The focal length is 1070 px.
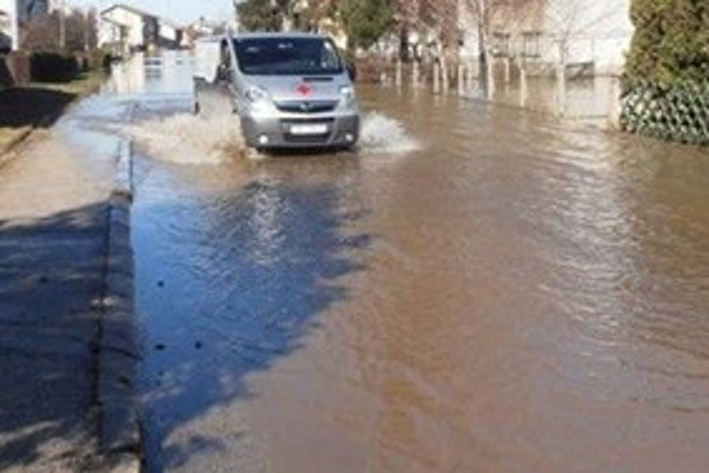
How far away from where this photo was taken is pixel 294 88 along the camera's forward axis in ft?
52.7

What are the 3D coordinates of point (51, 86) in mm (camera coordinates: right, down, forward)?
(-12977, -6422, 44815)

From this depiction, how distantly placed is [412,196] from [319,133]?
3.85m

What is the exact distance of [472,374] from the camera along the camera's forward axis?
614 cm

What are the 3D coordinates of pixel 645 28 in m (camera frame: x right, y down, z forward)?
(5.20, -3.74, 19.20)

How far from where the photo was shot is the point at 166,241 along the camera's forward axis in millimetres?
10216

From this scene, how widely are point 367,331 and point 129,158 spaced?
10048 millimetres

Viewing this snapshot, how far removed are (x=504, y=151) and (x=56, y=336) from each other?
12.1 metres

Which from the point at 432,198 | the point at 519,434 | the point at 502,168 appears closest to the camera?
the point at 519,434

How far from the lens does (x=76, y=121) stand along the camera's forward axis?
2432 centimetres

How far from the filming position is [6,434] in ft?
15.9

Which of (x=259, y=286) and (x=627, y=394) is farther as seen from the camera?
(x=259, y=286)

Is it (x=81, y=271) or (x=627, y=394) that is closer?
(x=627, y=394)

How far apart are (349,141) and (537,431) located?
459 inches

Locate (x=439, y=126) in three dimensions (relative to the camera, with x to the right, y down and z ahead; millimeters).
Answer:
(1819, -2376, 22922)

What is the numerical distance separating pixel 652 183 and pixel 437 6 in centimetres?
2444

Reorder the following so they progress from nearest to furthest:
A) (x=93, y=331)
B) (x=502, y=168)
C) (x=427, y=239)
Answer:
(x=93, y=331) → (x=427, y=239) → (x=502, y=168)

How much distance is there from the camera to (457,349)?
21.7 ft

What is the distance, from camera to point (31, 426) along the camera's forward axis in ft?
16.3

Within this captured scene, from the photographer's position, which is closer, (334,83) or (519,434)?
(519,434)

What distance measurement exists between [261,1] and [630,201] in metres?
63.4

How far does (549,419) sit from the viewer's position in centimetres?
543

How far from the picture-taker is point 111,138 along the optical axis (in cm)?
1978
